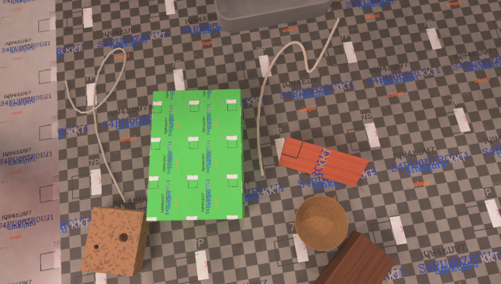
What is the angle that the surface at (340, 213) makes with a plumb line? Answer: ~29 deg
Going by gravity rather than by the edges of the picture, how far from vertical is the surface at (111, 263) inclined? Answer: ~90 deg
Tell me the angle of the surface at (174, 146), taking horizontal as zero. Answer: ~0 deg
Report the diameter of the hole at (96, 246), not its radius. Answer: ~7 mm
